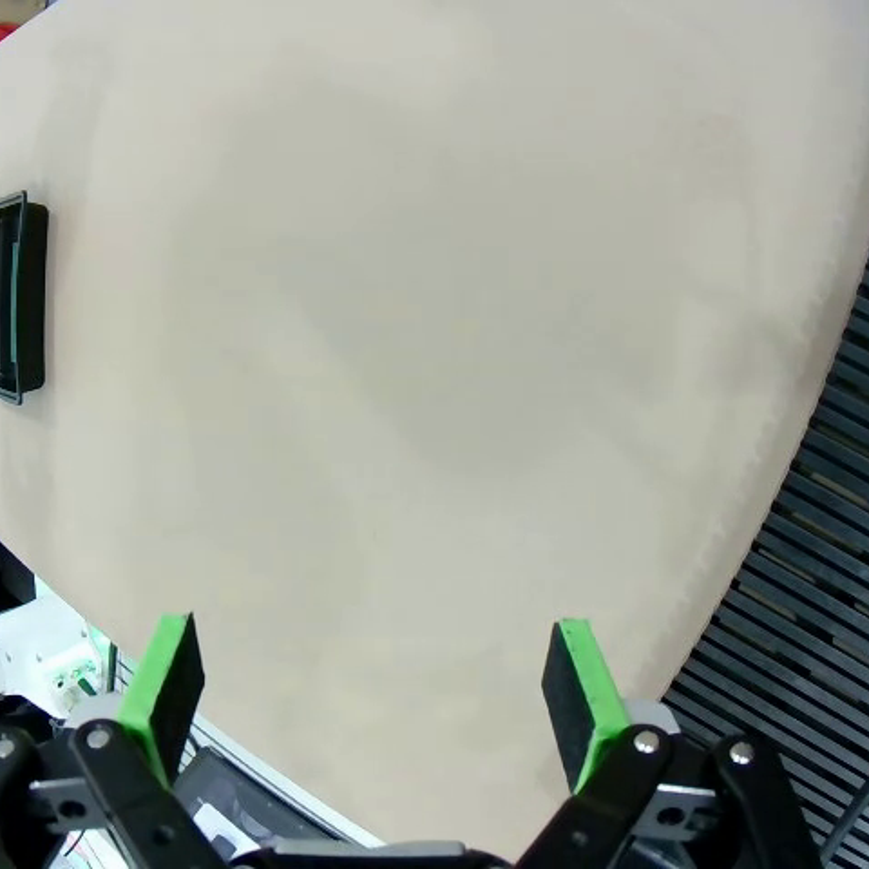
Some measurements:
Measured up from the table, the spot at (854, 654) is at 2 centimetres.
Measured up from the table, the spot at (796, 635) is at 2 centimetres.
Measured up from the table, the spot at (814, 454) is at 2 centimetres.
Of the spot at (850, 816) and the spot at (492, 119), the spot at (492, 119) is lower.
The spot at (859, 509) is 2 centimetres above the table.
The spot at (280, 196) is 0 centimetres above the table.
